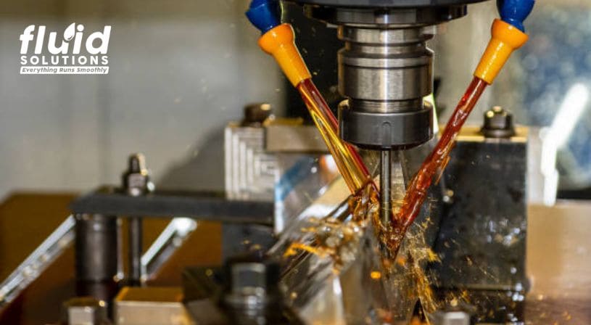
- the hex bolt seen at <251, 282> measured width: 0.9 in
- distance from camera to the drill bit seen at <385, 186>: 33.6 in
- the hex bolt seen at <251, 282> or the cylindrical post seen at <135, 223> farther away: the cylindrical post
